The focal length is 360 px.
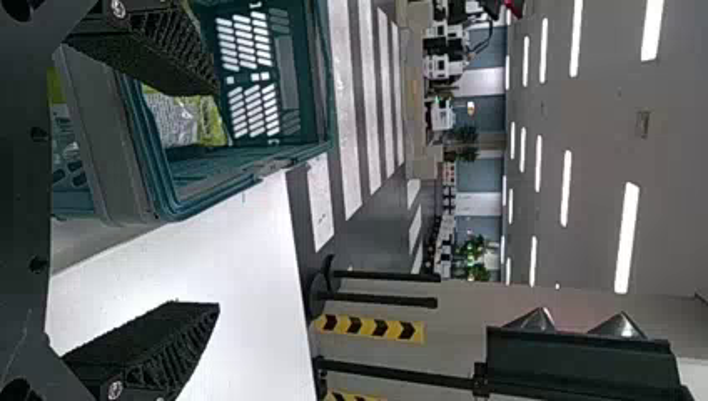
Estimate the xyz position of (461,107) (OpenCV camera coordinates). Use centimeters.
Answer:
(398.7, -338.2, 1340.9)

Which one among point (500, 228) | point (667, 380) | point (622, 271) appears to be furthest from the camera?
point (500, 228)

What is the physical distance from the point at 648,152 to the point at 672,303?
1.444 m

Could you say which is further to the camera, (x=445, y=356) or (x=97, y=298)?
(x=445, y=356)

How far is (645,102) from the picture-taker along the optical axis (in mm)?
3365

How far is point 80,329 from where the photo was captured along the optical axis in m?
0.320

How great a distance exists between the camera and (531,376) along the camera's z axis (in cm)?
157.9

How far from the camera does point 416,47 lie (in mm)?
7223

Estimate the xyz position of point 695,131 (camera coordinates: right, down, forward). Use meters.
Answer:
(2.519, -0.500, 2.651)

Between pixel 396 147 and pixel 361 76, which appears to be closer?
pixel 361 76

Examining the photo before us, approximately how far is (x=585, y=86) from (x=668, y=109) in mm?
2278

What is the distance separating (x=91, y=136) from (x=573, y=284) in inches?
252.00

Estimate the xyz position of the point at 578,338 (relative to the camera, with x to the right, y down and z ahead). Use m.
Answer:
(0.977, 0.608, 1.562)

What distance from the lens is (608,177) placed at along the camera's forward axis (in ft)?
13.827

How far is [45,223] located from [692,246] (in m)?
3.664

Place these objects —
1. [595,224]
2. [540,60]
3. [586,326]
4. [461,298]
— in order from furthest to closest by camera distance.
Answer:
[540,60] > [595,224] > [461,298] > [586,326]

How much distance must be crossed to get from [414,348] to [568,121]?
5057 mm

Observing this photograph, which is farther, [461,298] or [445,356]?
[461,298]

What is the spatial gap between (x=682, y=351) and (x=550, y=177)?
5503mm

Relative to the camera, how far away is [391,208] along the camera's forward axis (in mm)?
5511

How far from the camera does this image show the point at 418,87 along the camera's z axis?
728.8cm

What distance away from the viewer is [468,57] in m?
9.767

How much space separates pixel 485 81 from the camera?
13022 millimetres
